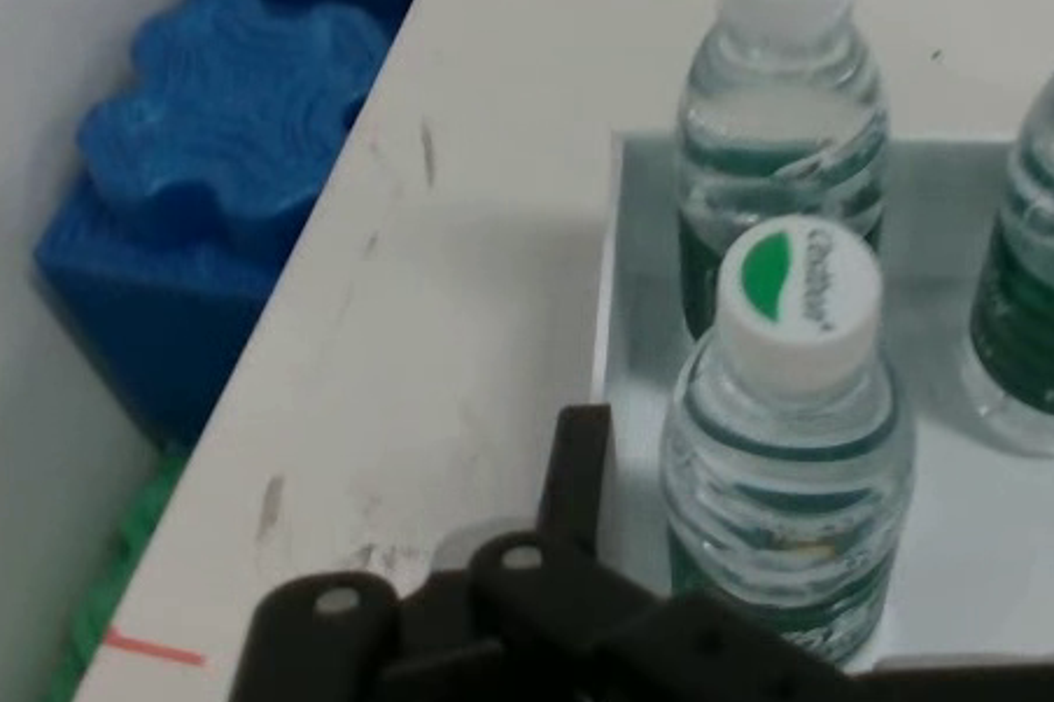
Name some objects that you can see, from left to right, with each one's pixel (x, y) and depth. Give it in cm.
blue plastic block: [169, 330], 63.1 cm
clear plastic water bottle: [787, 474], 29.5 cm

